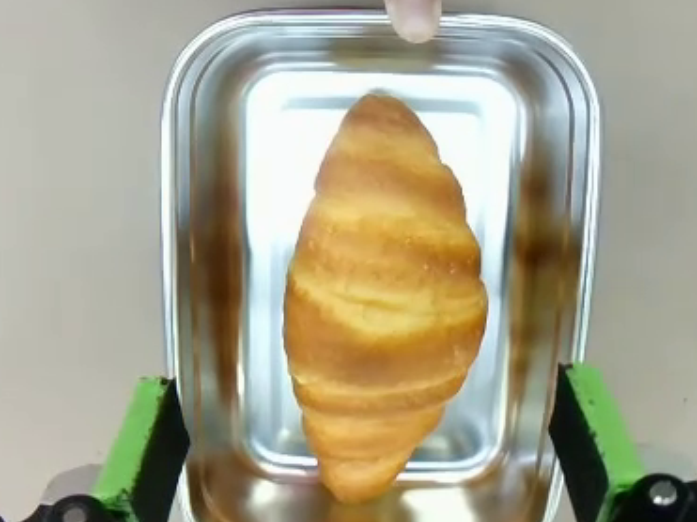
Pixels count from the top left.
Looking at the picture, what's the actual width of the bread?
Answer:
~6.5 cm
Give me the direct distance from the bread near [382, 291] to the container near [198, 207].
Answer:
~6.6 cm
